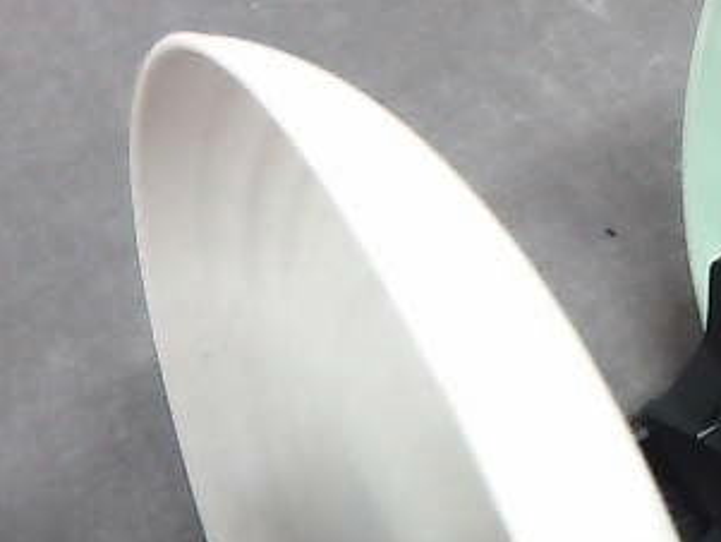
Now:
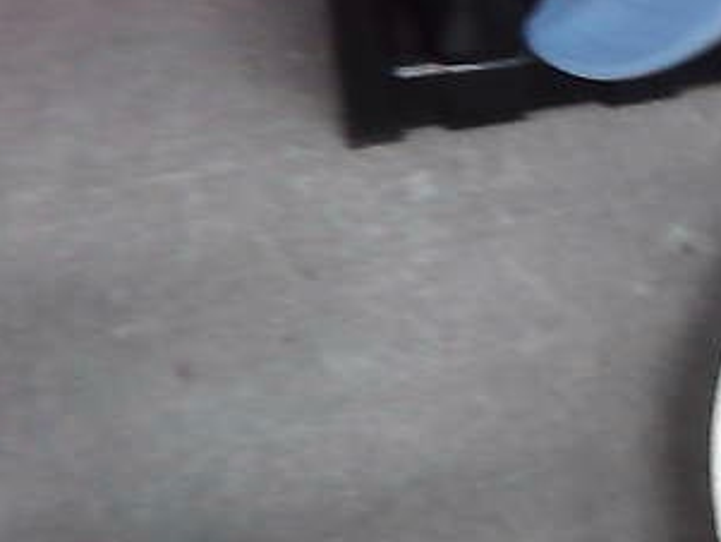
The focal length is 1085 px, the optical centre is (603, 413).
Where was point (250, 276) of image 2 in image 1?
out of view
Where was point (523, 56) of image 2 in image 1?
out of view
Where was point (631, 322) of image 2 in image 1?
out of view
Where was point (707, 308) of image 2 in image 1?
out of view
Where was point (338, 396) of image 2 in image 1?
out of view
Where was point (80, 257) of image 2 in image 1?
out of view
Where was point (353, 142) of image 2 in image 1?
out of view
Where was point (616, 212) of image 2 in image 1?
out of view
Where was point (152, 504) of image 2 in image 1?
out of view
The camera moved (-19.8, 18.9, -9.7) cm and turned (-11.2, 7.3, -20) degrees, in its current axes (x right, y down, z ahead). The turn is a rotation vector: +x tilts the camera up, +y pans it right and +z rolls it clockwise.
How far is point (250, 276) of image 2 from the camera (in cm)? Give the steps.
In image 1: out of view, so can't triangulate
Depth ≈ 30.2 cm
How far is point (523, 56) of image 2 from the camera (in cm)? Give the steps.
In image 1: out of view, so can't triangulate
Depth ≈ 31.2 cm
